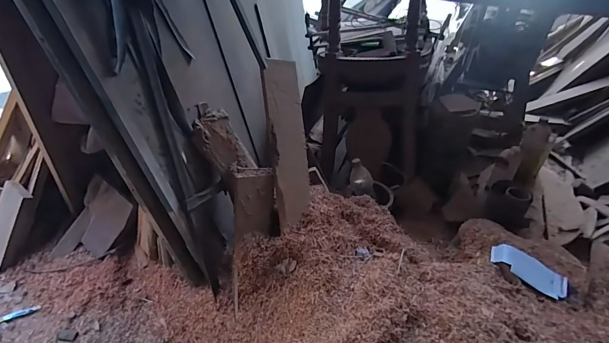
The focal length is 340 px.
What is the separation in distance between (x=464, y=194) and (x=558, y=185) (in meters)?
0.49

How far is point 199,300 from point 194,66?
2.398 feet

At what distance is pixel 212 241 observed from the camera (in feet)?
3.34

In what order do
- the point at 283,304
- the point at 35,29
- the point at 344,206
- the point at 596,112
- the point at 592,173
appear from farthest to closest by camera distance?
the point at 596,112, the point at 592,173, the point at 344,206, the point at 283,304, the point at 35,29

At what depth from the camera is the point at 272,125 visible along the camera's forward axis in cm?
104.6

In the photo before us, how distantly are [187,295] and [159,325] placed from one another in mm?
136

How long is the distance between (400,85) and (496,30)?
94.2cm

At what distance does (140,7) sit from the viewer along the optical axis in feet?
2.42

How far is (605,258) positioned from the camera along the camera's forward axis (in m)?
1.20

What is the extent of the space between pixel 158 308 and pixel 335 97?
1.09m

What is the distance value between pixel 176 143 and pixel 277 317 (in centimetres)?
54.5

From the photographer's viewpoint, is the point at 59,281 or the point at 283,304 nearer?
the point at 283,304

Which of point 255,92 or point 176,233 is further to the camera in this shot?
point 255,92

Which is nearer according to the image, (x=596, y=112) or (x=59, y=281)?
(x=59, y=281)

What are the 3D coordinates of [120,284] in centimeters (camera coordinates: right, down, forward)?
(-67.5, 41.5, 124.0)

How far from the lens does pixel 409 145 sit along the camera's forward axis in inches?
61.92

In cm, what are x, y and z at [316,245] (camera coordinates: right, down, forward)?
(3.5, 21.8, 102.6)

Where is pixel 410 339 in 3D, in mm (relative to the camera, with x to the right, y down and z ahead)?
(255, 404, 842)

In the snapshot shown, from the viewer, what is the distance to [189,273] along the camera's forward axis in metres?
1.08

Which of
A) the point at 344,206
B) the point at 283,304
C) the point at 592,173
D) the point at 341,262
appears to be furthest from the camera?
the point at 592,173

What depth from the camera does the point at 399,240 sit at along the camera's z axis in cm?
113.4

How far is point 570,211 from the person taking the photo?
158.5 cm

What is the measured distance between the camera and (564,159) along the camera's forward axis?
205.7cm
